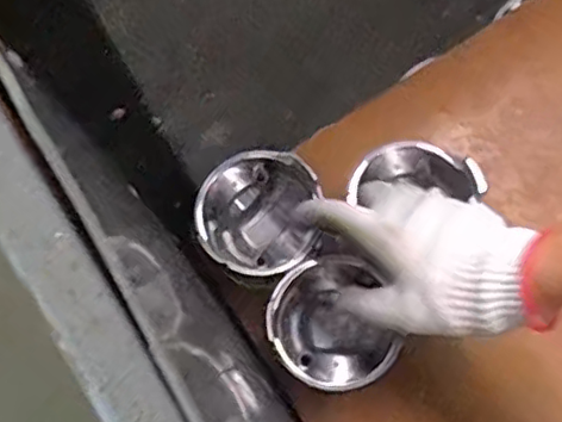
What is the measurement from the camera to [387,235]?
1.456ft

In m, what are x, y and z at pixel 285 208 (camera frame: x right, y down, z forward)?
(0.003, -0.002, 0.559)

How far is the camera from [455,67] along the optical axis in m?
0.597

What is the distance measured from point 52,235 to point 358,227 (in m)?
0.275

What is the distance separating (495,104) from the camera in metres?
0.598

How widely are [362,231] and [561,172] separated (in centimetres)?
22.5

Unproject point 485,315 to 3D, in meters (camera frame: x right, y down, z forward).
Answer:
(0.113, 0.058, 0.407)

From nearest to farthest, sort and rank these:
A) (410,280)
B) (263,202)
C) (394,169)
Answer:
(410,280) < (394,169) < (263,202)

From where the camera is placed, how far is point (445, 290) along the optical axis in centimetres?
41.8

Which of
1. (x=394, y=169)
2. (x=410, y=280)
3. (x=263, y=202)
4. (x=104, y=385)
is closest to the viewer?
(x=104, y=385)

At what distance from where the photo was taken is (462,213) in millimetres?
465

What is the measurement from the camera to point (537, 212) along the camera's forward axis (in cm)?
58.0

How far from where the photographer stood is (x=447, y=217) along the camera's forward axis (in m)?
0.459

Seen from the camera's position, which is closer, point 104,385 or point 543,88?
point 104,385

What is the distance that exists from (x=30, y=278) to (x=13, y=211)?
20 mm

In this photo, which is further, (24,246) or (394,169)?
(394,169)

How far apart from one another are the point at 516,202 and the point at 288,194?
0.596ft

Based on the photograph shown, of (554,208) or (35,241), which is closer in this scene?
(35,241)

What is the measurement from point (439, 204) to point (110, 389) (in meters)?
0.320

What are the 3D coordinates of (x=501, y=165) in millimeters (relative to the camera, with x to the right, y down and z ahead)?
(177, -37, 590)

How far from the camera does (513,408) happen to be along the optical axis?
546 mm

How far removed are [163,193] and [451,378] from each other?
26.8 cm

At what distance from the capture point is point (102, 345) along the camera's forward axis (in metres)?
0.194
